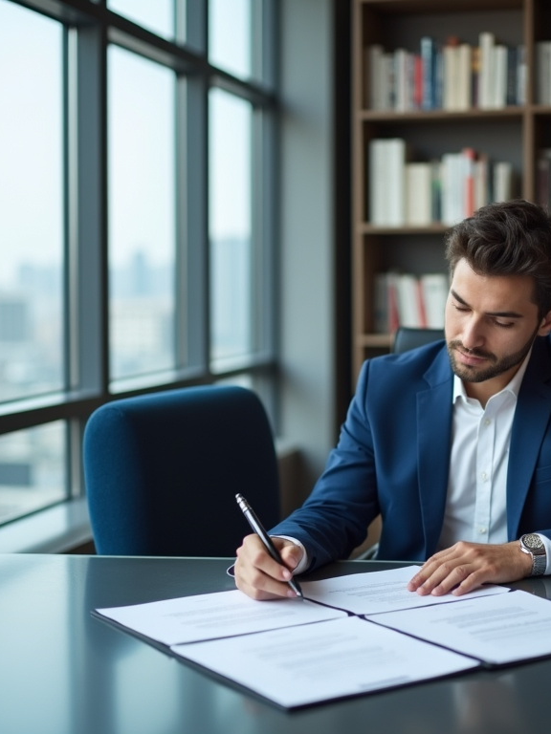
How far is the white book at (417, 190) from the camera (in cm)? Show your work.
Edge pixels: (419, 162), (418, 226)
Physical span: about 25.5 cm
Span in pixels = sqrt((419 - 418)^2 + (226 - 162)^2) = 64 px
Focal length: about 1070 px
Depth = focal length * physical span / span in pixels = 1070 * 25.5 / 64 = 426.3 cm
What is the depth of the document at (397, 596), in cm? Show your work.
Edge pixels: (302, 583), (507, 591)
Physical span: about 28.7 cm
Span in pixels = sqrt((507 - 302)^2 + (591 - 583)^2) = 205 px
Depth = focal length * physical span / span in pixels = 1070 * 28.7 / 205 = 149.8 cm
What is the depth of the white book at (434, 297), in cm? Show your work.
Edge pixels: (434, 274), (434, 328)
Physical span: about 22.1 cm
Span in pixels = 328 - 274 = 54 px
Depth = focal length * physical span / span in pixels = 1070 * 22.1 / 54 = 437.9 cm
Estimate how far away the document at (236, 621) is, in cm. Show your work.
Edge pixels: (94, 612), (346, 615)
Physical span: about 32.3 cm
Span in pixels = sqrt((346 - 94)^2 + (615 - 612)^2) = 252 px
Depth = focal length * physical span / span in pixels = 1070 * 32.3 / 252 = 137.1 cm
